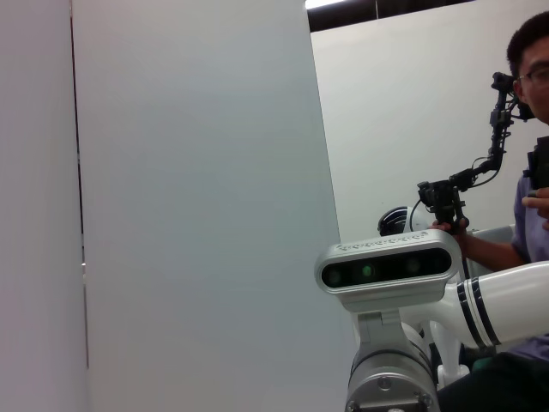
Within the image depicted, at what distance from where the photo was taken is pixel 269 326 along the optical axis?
761 millimetres

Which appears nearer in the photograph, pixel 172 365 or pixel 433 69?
pixel 172 365

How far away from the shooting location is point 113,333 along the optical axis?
2.595ft

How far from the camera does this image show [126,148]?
2.769 feet

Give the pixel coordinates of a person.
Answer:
(532,202)

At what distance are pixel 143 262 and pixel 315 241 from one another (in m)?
0.265

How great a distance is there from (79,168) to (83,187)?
33mm

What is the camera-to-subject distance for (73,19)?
90.1 centimetres

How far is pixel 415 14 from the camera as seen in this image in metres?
3.326

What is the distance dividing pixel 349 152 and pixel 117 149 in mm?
2353

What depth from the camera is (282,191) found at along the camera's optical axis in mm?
796

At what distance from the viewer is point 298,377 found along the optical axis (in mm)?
743

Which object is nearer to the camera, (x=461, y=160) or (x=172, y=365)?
(x=172, y=365)

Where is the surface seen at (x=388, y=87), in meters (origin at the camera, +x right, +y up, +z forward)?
(0.724, 0.725, 3.176)

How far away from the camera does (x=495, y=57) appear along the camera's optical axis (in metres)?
3.174

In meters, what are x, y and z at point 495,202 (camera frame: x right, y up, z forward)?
(1.245, 0.031, 2.891)

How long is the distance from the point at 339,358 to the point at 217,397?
0.183 m

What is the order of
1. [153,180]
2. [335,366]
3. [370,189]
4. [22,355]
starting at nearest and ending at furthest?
[22,355], [335,366], [153,180], [370,189]
